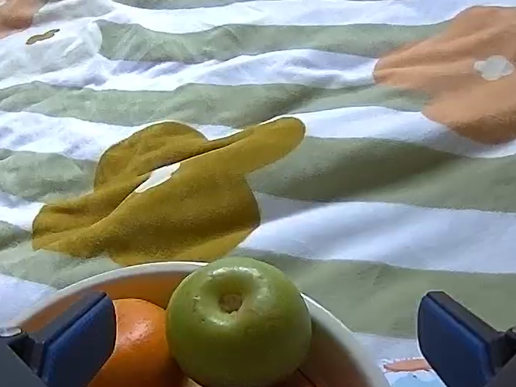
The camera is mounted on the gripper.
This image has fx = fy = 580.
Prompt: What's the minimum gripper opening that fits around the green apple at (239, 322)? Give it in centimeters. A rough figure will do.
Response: 5 cm

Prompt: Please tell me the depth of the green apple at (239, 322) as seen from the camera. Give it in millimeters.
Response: 191 mm

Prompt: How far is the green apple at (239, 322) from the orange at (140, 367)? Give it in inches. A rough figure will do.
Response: 2 in

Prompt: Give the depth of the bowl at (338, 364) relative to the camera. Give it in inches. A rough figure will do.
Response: 8 in

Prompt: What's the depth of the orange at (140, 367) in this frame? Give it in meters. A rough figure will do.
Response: 0.21 m

